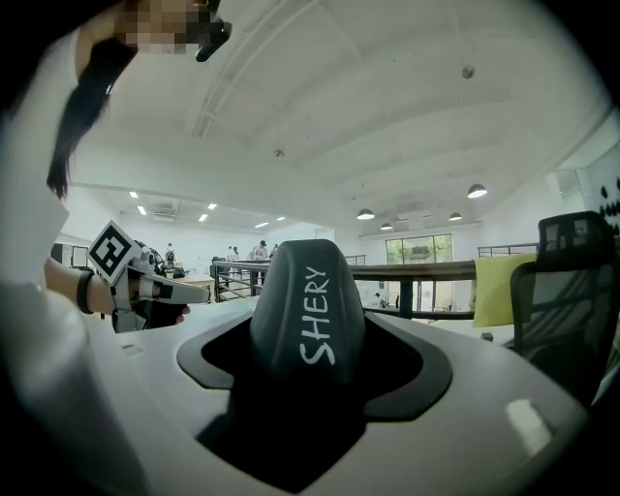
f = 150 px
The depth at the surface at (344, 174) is 3.7 metres.
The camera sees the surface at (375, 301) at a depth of 5.7 metres.
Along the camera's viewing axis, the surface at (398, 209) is 4.9 metres out.
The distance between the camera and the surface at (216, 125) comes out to 1.9 metres.
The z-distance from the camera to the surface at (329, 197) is 4.6 metres.
